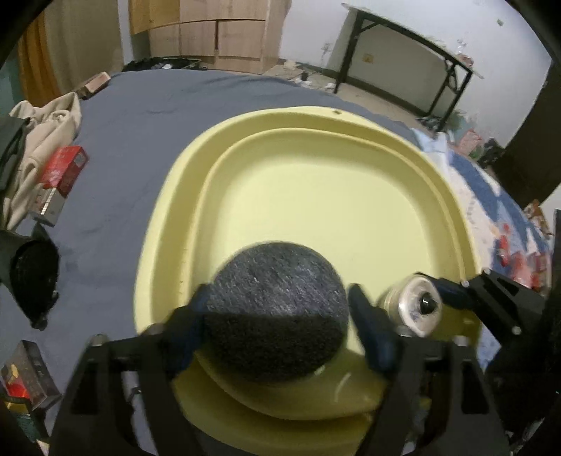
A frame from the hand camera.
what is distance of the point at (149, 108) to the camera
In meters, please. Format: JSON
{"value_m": 0.193}

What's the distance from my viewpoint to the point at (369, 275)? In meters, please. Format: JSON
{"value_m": 0.130}

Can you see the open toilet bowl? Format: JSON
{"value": false}

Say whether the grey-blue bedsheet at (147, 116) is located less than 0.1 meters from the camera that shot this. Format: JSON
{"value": false}

